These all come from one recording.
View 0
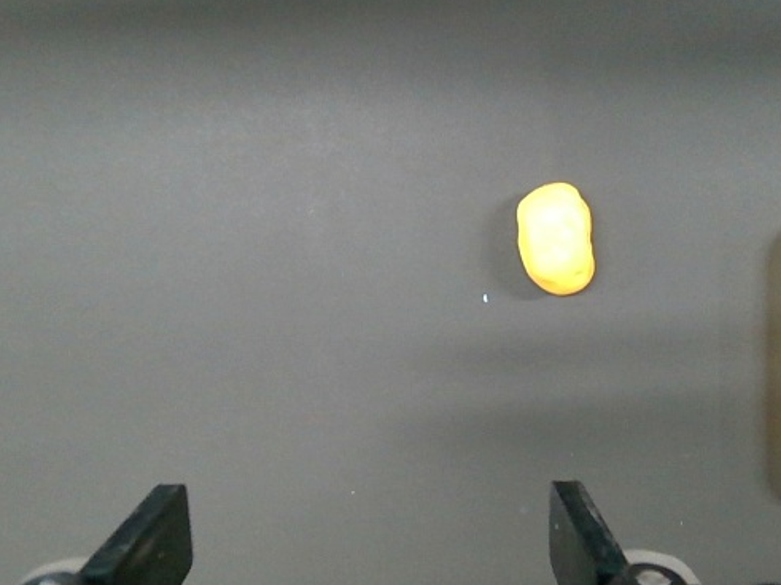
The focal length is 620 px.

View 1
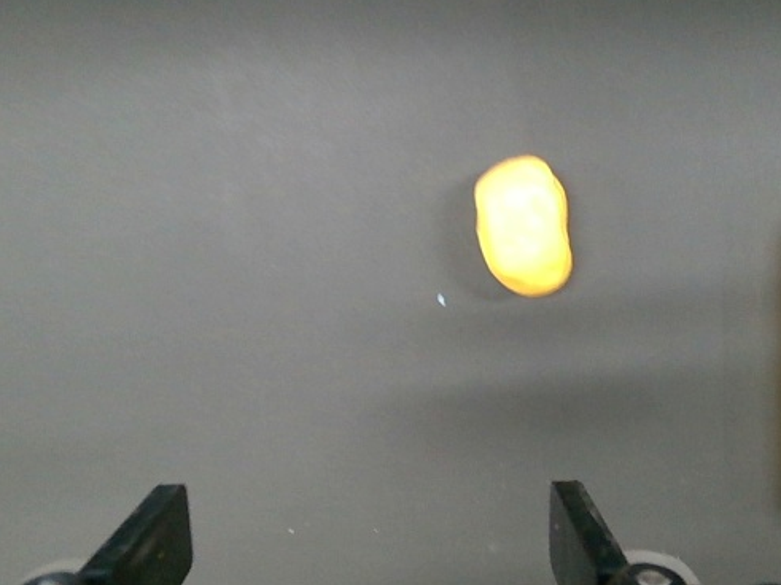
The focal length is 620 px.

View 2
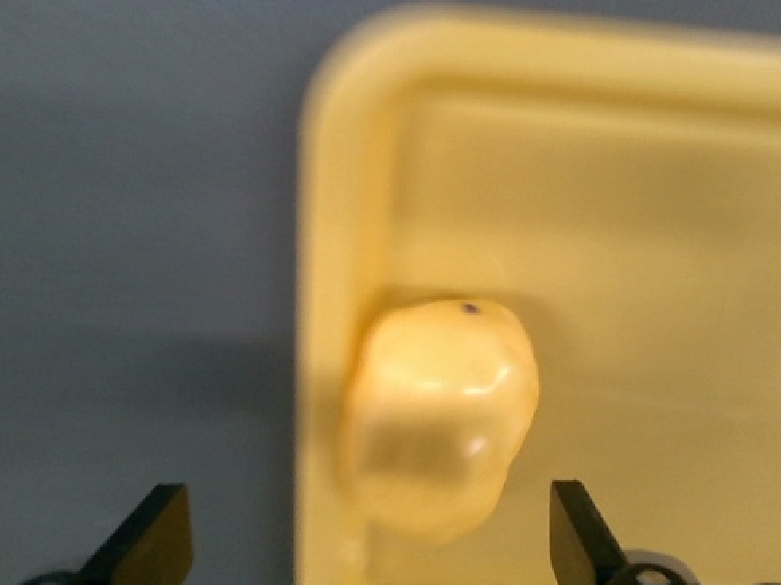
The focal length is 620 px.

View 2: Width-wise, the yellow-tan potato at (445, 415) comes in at 6.0 cm.
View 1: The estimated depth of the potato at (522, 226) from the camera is 40.1 cm.
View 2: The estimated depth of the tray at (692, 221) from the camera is 21.5 cm.
